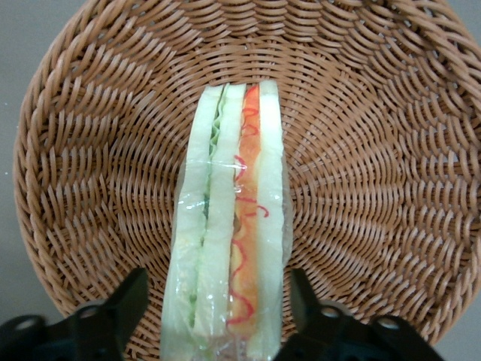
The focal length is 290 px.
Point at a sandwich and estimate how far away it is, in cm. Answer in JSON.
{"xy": [229, 256], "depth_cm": 12.4}
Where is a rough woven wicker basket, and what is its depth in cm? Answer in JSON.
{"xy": [376, 173], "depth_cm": 20.5}
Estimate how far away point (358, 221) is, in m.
0.216
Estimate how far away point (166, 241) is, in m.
0.224
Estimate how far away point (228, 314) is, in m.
0.113
